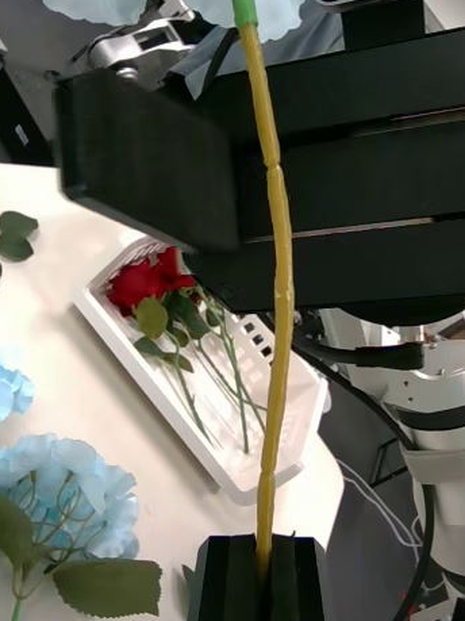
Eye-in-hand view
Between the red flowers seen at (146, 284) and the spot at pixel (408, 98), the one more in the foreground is the spot at pixel (408, 98).
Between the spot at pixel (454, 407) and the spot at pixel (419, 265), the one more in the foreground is the spot at pixel (419, 265).
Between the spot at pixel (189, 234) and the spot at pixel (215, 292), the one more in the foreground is the spot at pixel (189, 234).
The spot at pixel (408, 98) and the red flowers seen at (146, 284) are 24 inches apart.
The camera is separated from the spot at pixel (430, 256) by 5 inches.
